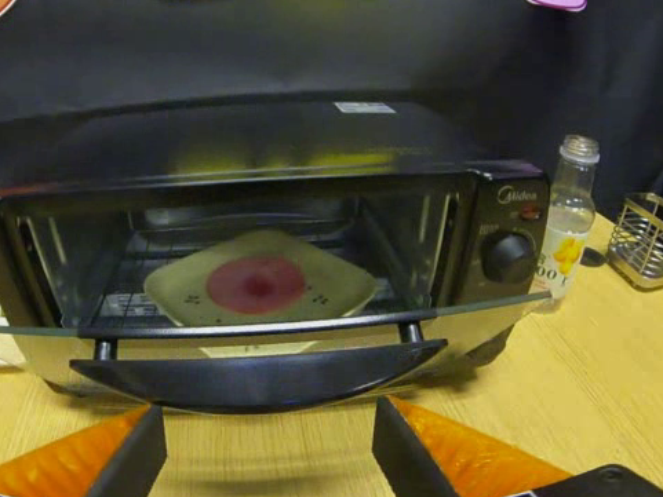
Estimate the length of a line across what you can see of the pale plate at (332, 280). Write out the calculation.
Physical size ≈ 17.2 cm
Edge pixels: (143, 284), (366, 269)
Apparent size = √((366 - 143)² + (284 - 269)²) = 224 px
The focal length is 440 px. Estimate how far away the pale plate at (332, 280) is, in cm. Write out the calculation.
Distance = focal length · physical size / apparent size = 440 · 17.2 / 224 = 33.8 cm
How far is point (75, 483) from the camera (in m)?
0.086
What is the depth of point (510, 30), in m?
0.535
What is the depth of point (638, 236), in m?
0.372
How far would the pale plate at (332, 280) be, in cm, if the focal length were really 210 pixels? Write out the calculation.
Distance = focal length · physical size / apparent size = 210 · 17.2 / 224 = 16.1 cm
